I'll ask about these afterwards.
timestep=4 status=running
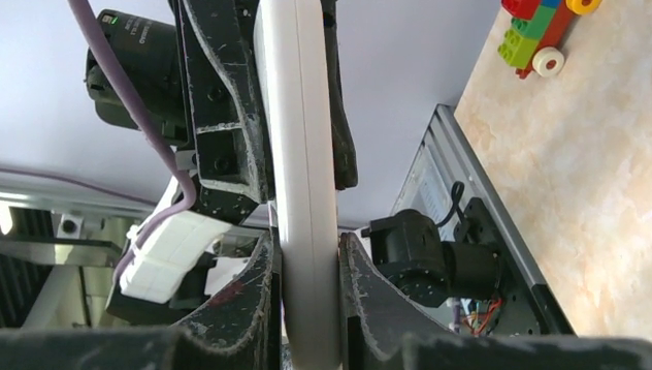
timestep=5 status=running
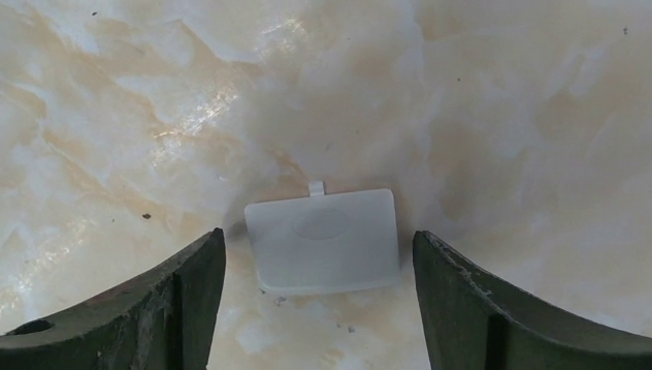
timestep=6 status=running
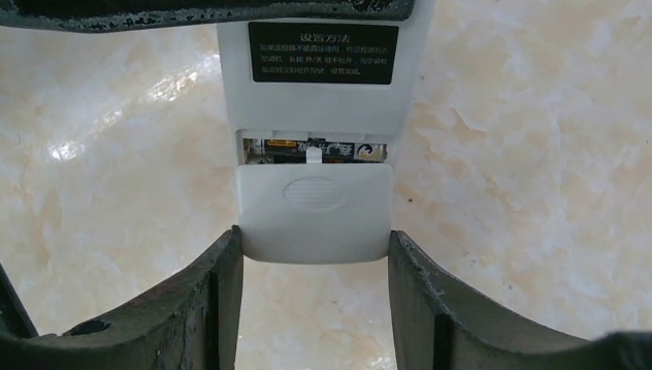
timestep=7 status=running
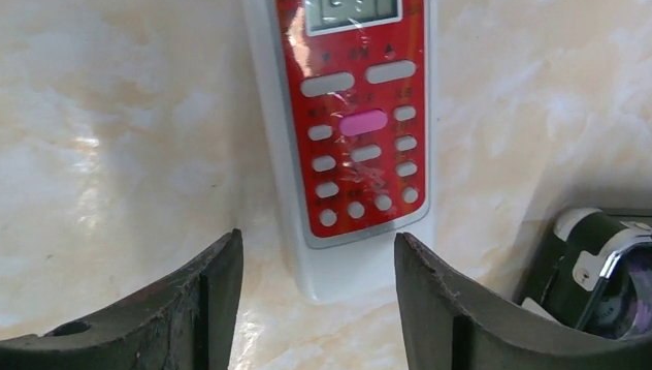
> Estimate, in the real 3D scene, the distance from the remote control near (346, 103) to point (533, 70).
3.3 inches
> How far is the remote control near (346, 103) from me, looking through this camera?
5.0 inches
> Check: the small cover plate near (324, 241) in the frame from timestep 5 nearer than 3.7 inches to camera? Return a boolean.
false
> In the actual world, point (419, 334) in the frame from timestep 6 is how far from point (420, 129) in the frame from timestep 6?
8.2 inches
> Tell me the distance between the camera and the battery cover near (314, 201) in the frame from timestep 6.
5.5 inches
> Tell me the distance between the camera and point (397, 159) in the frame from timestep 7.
5.6 inches
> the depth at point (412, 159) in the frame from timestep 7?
5.7 inches
